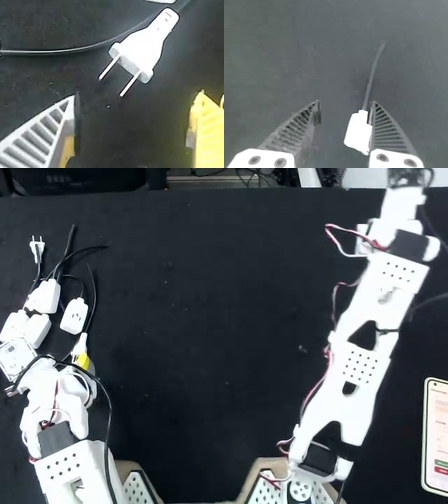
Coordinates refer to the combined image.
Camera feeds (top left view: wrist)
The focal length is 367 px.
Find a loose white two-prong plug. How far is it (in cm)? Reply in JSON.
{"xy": [137, 53], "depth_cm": 17.6}
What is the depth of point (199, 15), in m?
0.203
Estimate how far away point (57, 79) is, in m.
0.178
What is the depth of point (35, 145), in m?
0.102
